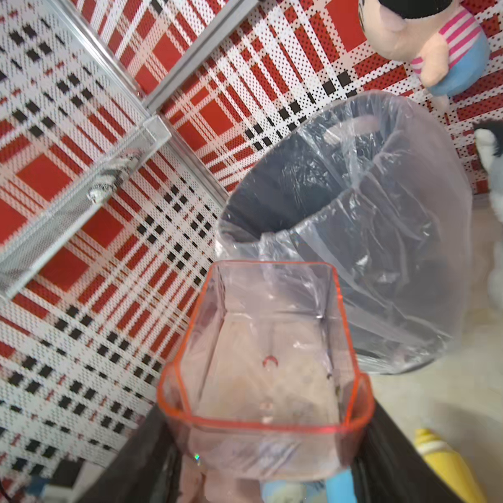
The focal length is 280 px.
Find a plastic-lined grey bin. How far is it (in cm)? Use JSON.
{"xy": [356, 196], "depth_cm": 21.1}
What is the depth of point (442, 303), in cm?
24.8
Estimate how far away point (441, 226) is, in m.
0.22
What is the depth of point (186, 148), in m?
0.79
